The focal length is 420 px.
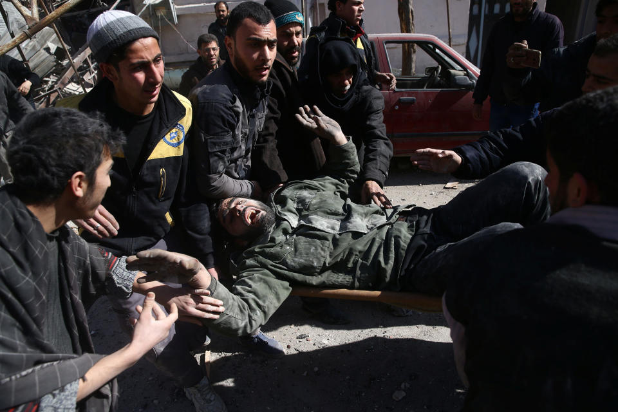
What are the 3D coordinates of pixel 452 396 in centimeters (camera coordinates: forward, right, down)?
(237, 81, 107)

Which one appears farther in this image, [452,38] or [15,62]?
[452,38]

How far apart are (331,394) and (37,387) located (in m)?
1.64

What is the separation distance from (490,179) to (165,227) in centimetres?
184

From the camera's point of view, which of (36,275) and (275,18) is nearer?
(36,275)

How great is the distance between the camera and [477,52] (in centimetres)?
1159

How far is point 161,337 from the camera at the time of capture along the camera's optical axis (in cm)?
153

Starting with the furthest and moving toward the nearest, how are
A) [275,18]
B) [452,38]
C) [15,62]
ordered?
[452,38] → [15,62] → [275,18]

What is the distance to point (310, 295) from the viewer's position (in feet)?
7.68

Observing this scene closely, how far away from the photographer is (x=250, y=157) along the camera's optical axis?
302 centimetres

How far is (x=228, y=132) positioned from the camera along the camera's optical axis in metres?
2.51

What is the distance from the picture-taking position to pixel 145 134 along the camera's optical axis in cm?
219

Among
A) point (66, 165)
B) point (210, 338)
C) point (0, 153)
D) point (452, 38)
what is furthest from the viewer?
point (452, 38)

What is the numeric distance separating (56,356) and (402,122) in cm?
469

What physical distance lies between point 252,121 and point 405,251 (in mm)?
1314

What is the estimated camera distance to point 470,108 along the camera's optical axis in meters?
5.22

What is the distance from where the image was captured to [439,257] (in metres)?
2.20

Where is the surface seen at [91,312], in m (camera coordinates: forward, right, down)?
(3.29, -1.70, 0.83)

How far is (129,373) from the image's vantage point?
2678 mm

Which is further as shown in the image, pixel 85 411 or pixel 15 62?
pixel 15 62

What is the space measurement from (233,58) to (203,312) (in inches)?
64.5

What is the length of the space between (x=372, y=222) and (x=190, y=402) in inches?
59.6

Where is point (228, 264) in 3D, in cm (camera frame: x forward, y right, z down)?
(290, -55, 40)
